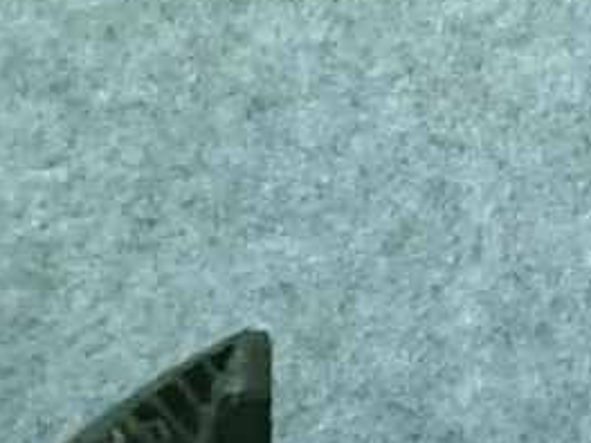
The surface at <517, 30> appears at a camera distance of 16.0 centimeters.
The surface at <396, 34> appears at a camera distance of 15.8 centimeters.
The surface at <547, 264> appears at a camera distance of 15.3 centimeters.
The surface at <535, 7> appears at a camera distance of 16.2 centimeters.
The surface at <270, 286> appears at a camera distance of 14.7 centimeters.
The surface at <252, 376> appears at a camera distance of 11.3 centimeters.
